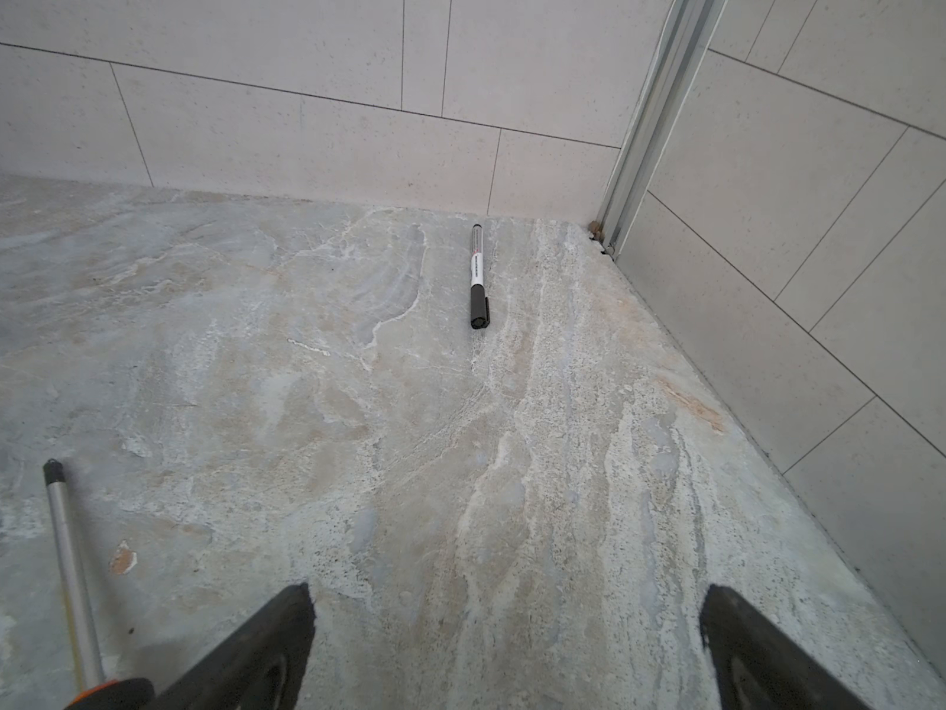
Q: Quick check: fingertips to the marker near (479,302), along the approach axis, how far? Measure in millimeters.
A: Something like 234 mm.
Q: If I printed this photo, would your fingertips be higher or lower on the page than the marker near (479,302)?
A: The fingertips are lower in the photo.
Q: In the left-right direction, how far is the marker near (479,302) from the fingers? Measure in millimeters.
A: 19 mm to the left, approximately.
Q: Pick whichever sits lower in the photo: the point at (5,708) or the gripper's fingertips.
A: In the photo, the point at (5,708) appears lower than the gripper's fingertips.
